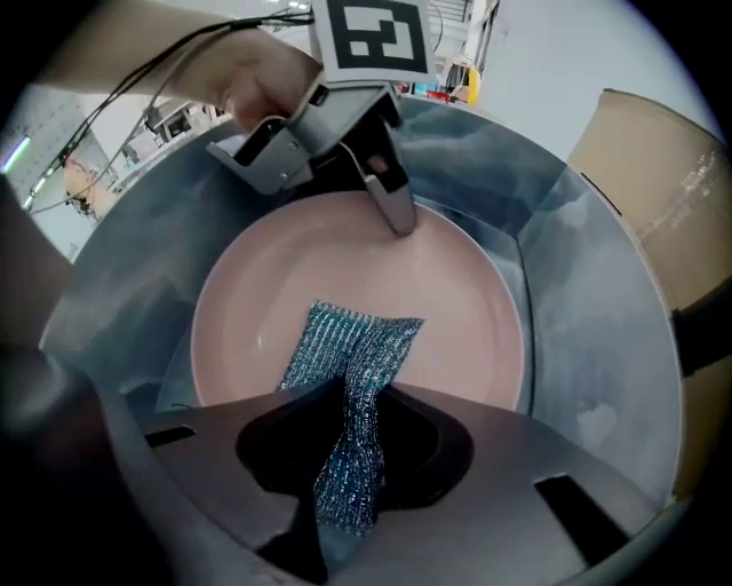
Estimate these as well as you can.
In the real scene, the plate at (342, 252) and pixel (387, 171) are separated by 8.6 cm, point to point.
The plate at (342, 252) and pixel (233, 345) differ in depth, and the closer of them is pixel (233, 345).
The distance between the lens and pixel (387, 171) is 10.9 cm.
The direct distance between pixel (506, 176) and pixel (411, 204) works out to 14.9 cm.
